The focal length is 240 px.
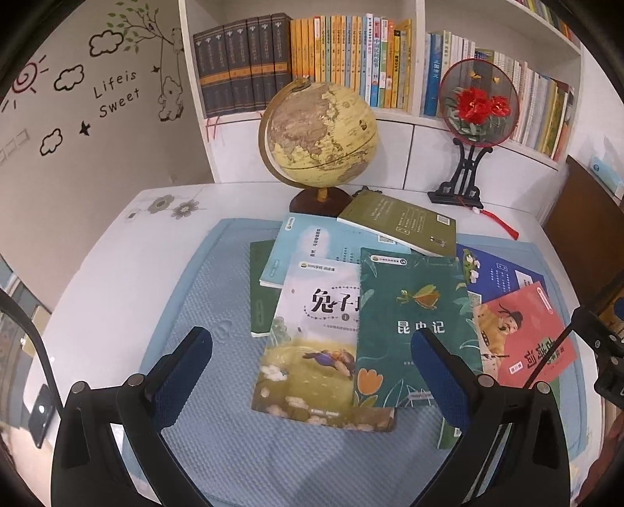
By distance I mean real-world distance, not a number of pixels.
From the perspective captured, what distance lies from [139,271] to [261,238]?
0.880 feet

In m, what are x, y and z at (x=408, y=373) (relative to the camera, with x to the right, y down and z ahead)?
(0.117, 0.134, 0.243)

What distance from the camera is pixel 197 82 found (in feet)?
1.31

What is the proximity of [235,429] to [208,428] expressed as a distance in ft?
0.11

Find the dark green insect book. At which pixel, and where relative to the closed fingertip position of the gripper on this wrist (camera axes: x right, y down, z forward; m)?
(388, 299), offset (0.105, 0.017, 0.173)

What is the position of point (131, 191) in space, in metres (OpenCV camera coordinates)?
(-1.259, -0.485, 1.312)

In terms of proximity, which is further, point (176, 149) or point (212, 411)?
point (176, 149)

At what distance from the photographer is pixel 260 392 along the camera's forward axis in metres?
0.24

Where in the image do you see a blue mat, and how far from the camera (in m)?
(218, 319), 0.317 m

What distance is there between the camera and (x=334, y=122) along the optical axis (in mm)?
290

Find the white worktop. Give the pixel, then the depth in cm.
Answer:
(117,250), 44.8 cm

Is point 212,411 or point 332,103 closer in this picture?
point 212,411

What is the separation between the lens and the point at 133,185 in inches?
51.88

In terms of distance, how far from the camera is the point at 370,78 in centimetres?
39.8

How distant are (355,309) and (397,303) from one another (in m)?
0.06

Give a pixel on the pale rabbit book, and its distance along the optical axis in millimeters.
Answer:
(312,351), 275 millimeters

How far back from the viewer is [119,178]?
45.97 inches

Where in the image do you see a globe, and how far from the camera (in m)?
(319, 128), 0.294 m

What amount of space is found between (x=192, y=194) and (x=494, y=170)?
79.6 centimetres

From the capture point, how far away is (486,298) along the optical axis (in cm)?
29.4

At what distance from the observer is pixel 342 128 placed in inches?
11.61

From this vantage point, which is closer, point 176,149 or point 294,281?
point 294,281
